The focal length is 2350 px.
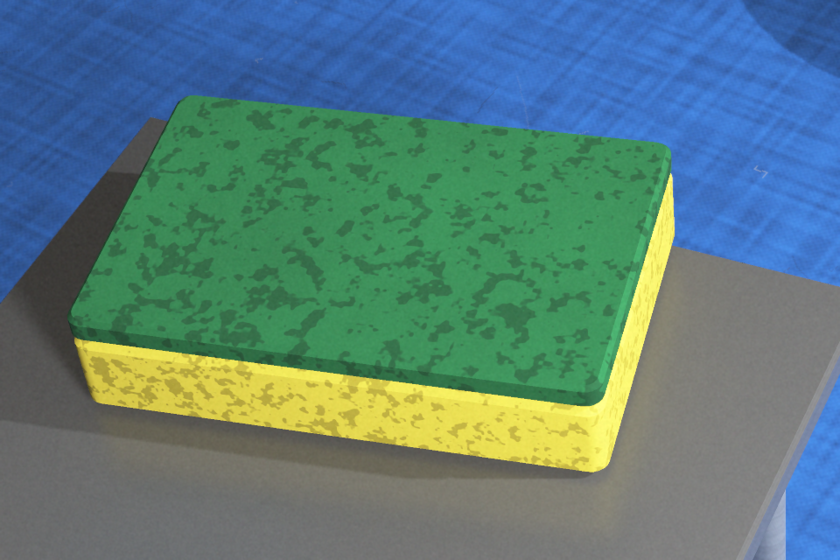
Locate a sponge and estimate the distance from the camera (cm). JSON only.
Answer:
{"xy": [382, 280], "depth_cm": 47.6}

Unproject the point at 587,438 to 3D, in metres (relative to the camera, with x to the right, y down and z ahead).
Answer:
(0.033, 0.031, 0.459)

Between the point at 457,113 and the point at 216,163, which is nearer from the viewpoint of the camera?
the point at 216,163

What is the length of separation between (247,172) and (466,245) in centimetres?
5.4

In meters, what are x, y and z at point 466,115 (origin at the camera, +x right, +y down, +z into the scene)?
(0.013, -0.047, 0.676)

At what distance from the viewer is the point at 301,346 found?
18.30 inches

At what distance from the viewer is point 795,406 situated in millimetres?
475

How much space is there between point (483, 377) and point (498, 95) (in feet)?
0.779

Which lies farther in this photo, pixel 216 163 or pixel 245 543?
pixel 216 163

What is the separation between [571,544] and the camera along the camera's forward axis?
0.456m

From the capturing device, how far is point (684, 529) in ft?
1.494

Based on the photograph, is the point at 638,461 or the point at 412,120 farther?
the point at 412,120

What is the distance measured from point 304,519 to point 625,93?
24.5cm

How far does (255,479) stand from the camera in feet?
1.563

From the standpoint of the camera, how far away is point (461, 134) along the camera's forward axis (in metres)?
0.505

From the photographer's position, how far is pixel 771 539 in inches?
21.15

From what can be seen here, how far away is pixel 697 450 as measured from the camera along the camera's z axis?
18.47 inches

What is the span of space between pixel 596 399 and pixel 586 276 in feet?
0.098
